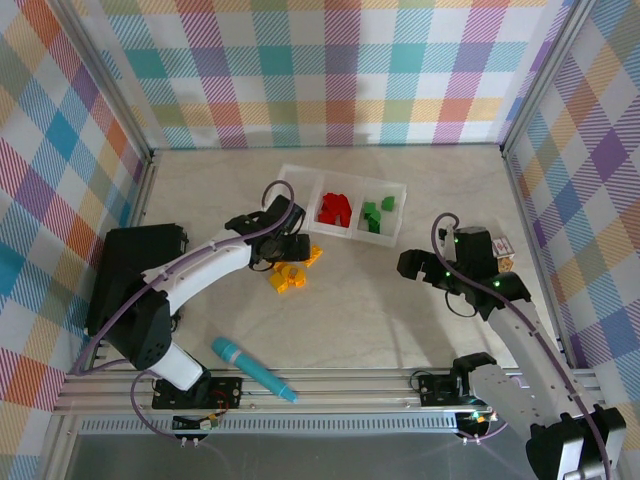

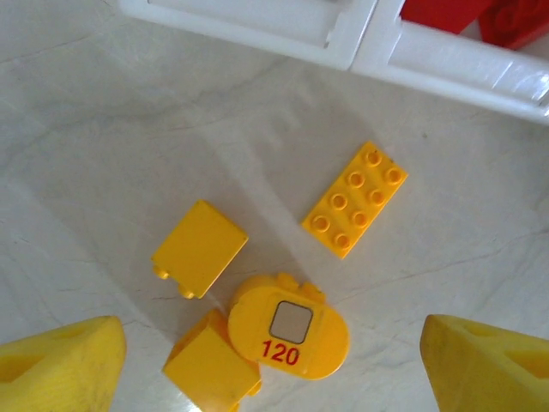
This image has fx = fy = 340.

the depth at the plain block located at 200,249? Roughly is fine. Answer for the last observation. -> The plain block located at 200,249 sits about 16 centimeters away.
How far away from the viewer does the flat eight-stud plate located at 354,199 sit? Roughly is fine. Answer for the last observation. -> 19 centimeters, roughly.
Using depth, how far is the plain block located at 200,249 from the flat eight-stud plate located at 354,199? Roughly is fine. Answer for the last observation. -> It's about 9 centimeters.
